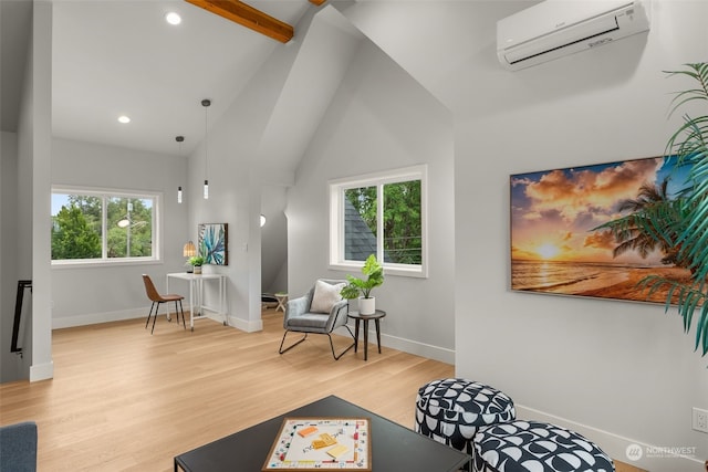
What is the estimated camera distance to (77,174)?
227 inches

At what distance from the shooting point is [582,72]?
2.38 m

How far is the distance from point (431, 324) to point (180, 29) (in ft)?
14.1

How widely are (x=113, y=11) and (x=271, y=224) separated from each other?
3948 mm

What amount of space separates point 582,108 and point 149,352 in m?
4.92

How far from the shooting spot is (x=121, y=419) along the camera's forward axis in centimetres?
287

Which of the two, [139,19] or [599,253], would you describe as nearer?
[599,253]

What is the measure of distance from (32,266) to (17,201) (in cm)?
212

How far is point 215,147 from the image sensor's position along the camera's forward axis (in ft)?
19.8

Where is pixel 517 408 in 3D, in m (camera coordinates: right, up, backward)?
(1.15, -1.22, -2.68)

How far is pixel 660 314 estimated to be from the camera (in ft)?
7.00

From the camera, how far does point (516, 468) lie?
152cm

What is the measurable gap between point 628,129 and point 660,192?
16.3 inches

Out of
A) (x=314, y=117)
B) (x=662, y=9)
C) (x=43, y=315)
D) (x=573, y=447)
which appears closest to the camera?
(x=573, y=447)

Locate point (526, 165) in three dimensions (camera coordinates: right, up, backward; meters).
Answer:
(1.20, 0.49, -2.64)

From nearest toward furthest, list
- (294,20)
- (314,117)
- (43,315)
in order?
(43,315) → (294,20) → (314,117)

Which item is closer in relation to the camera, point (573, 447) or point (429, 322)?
point (573, 447)

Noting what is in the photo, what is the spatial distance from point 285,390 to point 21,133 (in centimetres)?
443

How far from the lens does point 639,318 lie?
221cm

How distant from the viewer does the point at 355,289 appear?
14.3 ft

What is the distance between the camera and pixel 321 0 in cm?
398

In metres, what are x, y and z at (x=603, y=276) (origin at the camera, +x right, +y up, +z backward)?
(1.52, -0.25, -2.31)
